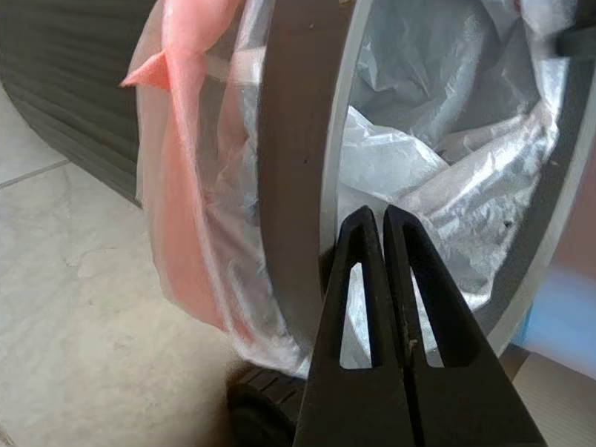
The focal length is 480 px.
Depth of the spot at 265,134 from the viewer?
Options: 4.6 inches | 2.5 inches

4.6 inches

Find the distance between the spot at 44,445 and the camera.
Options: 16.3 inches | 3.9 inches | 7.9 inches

16.3 inches

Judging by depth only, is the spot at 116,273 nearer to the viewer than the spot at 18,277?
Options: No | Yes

No

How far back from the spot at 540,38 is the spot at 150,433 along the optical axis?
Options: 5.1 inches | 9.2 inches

9.2 inches

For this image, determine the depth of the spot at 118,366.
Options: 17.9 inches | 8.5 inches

17.9 inches

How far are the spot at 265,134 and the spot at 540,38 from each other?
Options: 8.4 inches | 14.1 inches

8.4 inches

